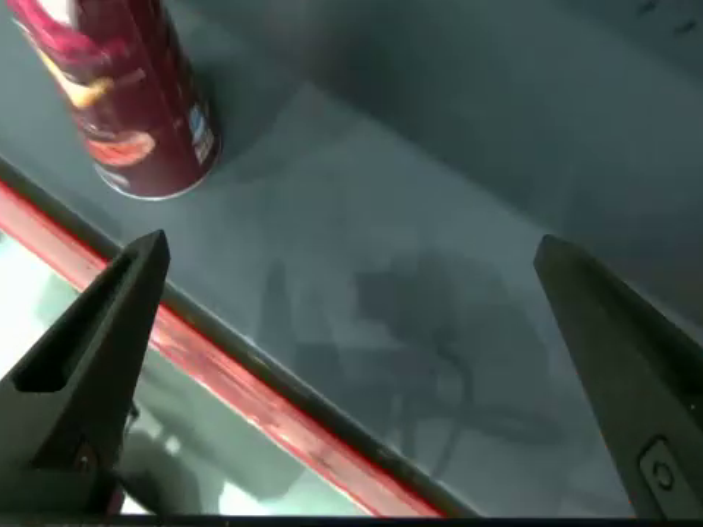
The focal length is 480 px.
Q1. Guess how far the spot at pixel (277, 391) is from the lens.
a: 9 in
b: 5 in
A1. a

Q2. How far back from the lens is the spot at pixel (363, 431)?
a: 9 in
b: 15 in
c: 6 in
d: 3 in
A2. a

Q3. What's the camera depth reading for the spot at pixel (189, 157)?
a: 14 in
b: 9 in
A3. b

